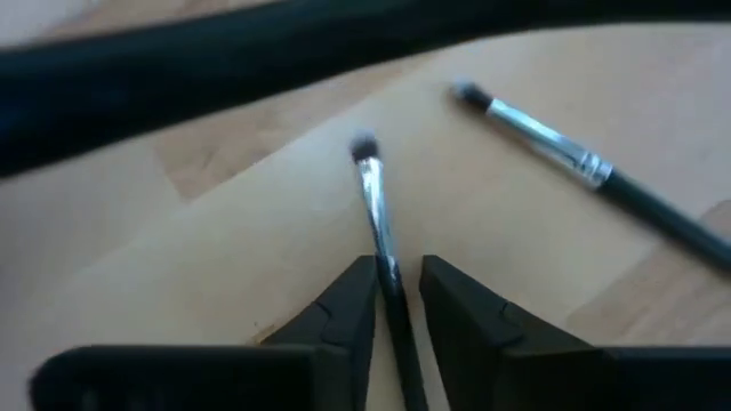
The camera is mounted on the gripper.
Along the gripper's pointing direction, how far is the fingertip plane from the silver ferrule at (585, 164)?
8 mm
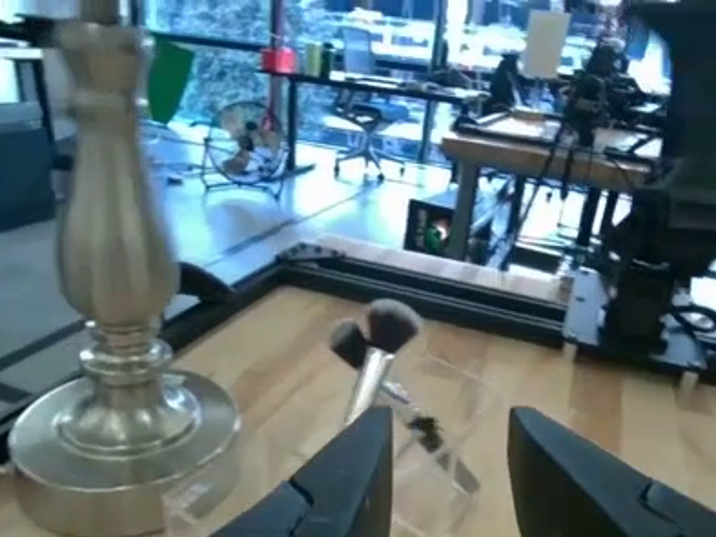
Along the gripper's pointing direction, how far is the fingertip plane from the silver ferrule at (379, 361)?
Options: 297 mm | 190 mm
190 mm
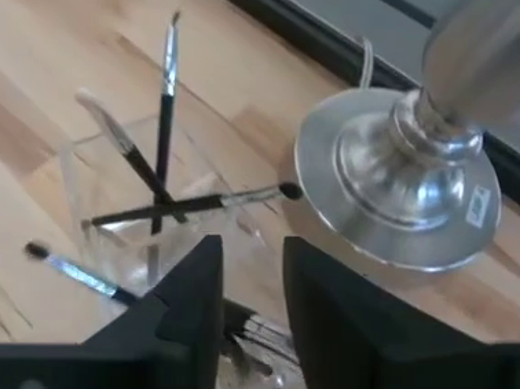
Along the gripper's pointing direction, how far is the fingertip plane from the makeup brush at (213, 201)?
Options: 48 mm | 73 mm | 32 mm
73 mm
